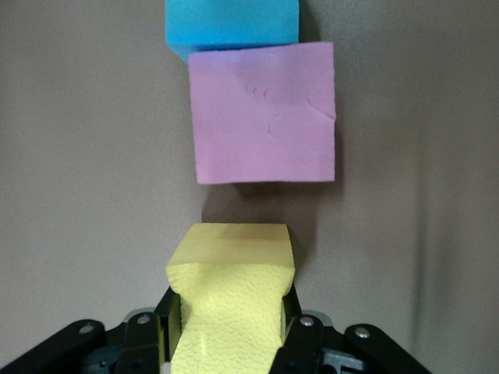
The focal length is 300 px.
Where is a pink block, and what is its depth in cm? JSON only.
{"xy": [265, 114], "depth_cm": 13.4}
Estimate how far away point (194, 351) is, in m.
0.141
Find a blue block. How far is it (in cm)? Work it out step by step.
Position in the image: (231, 22)
Edge pixels: (165, 31), (298, 31)
Apparent size = 298 - 165 = 133 px
True size ≈ 5.8 cm
Depth = focal length · true size / apparent size = 300 · 5.8 / 133 = 13.1 cm
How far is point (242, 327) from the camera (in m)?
0.139
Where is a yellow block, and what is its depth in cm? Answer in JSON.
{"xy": [231, 293], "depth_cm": 13.6}
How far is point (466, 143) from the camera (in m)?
0.184
